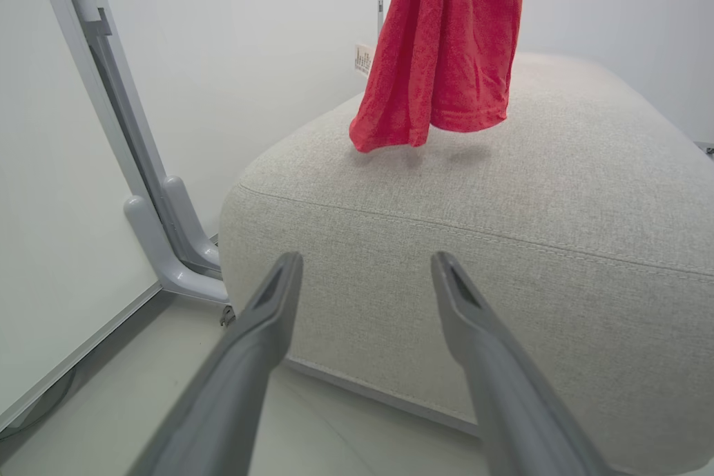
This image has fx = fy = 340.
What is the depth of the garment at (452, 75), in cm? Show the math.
Physical span: about 12.3 cm
Edges: (369, 75), (509, 75)
Span in the image = 509 - 369 = 140 px
Distance from the camera = focal length * physical span / span in the image = 340 * 12.3 / 140 = 29.9 cm
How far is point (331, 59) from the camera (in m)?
1.060
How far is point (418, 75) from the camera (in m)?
0.282
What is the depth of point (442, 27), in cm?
27.4
